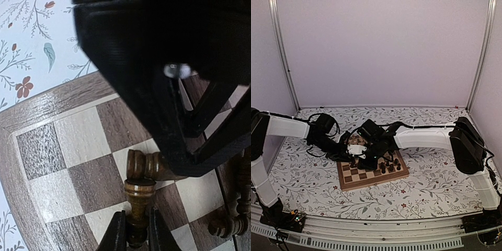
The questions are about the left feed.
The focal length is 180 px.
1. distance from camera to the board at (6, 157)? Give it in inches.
about 4.1 in
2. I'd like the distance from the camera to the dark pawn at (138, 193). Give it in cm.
about 8.3 cm
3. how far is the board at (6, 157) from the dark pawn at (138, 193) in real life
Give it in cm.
about 9.2 cm
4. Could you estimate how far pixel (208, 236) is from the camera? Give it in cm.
about 9.7 cm
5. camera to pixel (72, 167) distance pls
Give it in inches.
about 4.1 in
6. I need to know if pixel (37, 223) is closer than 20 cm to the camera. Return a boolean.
true
